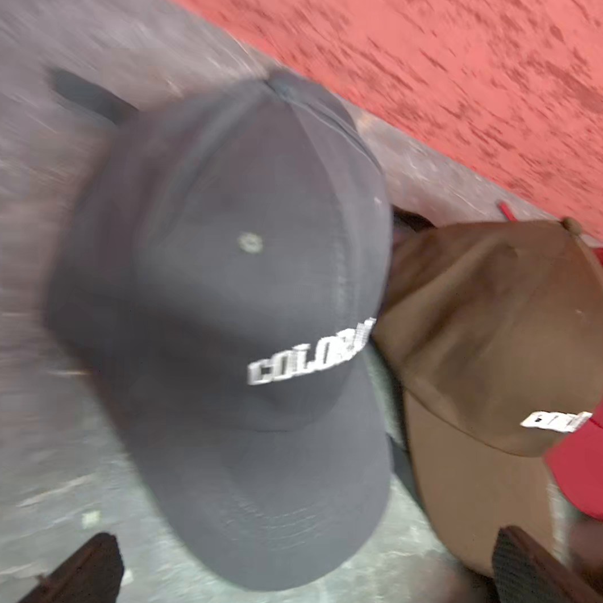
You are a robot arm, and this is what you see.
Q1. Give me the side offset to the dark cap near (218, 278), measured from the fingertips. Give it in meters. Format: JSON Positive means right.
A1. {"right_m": -0.033}

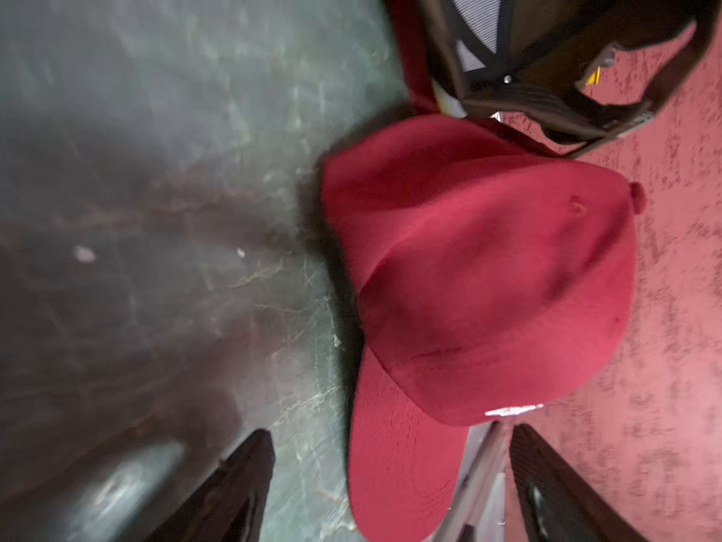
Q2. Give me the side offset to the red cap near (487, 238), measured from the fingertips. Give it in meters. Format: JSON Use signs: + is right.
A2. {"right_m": 0.036}

